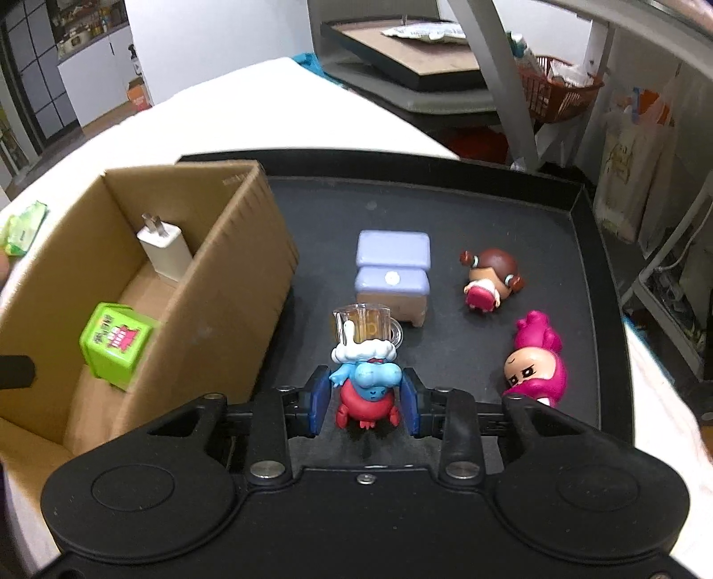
- Pick the farther one: the green box at 116,345 or the brown-haired doll at 488,279.
- the brown-haired doll
- Guess how far the purple block at 395,272 is from the lens.
- approx. 18.5 cm
- Given 10 cm, is the charger at 165,250 nearer the camera than that? Yes or no?
- no
- How far into the scene is the spot at pixel 355,314, counting from the camera?
- approx. 13.9 cm
- Figure out whether the black tray at 593,232 or the mug at 364,324 is nearer the camera.
- the mug
- Find which of the framed board at 410,49 and the spot at pixel 112,267 lies farther from the camera.
- the framed board at 410,49
- the pink doll at 535,363 further than 30 cm from cam
Yes or no?
- no
